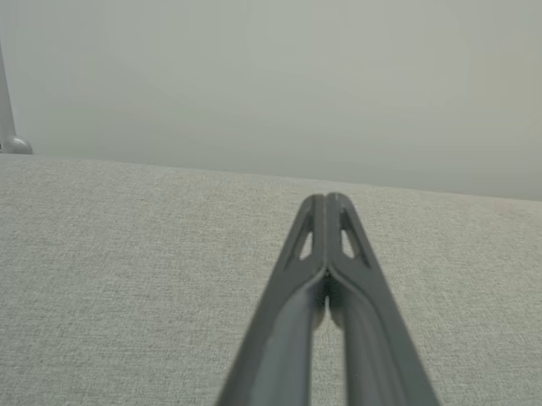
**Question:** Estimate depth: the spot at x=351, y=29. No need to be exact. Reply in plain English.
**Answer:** The range from the camera to the spot at x=351, y=29 is 0.58 m.

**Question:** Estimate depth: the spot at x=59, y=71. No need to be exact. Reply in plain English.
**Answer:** The range from the camera to the spot at x=59, y=71 is 0.65 m.

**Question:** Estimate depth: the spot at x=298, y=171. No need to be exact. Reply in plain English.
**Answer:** The range from the camera to the spot at x=298, y=171 is 0.72 m.

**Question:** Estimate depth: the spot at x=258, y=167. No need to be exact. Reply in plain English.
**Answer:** The range from the camera to the spot at x=258, y=167 is 0.72 m.

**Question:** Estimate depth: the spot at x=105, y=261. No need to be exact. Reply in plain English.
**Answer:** The range from the camera to the spot at x=105, y=261 is 0.31 m.

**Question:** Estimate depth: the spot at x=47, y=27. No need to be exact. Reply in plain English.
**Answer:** The range from the camera to the spot at x=47, y=27 is 0.61 m.

